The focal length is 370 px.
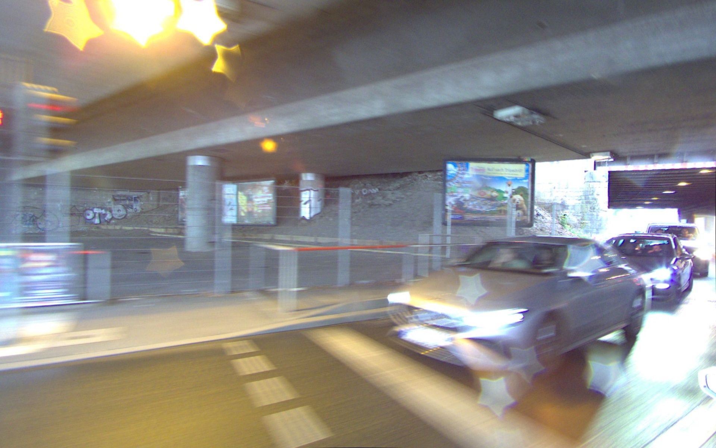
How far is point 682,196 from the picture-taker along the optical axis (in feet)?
122

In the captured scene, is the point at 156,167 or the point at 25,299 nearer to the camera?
the point at 25,299

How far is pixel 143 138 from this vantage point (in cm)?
1737

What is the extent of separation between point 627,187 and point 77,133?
37.7 m

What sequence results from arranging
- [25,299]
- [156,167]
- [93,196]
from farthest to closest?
[93,196]
[156,167]
[25,299]

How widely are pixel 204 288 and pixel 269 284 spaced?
4.53 feet

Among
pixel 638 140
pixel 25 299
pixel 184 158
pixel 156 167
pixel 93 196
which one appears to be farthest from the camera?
pixel 93 196

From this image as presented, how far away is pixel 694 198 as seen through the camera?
3789cm

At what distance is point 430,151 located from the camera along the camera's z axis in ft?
50.7

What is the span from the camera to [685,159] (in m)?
18.9

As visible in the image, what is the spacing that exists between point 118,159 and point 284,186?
13105 mm

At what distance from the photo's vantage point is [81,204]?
3587 centimetres

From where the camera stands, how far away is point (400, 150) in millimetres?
15193

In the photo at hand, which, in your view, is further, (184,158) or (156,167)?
(156,167)

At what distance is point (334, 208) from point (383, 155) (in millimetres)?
7971

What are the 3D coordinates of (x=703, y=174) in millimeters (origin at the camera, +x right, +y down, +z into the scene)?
(20471, -2994, 21904)

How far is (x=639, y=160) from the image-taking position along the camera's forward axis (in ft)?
65.3

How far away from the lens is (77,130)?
17.8m

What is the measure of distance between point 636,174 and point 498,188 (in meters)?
12.1

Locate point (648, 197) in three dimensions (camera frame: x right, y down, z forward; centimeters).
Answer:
(3030, -293, 3870)

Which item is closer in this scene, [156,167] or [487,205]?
[487,205]

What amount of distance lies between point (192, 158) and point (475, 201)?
12.9 metres

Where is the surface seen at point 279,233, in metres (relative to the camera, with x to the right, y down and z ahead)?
(-4.68, 0.36, 21.30)
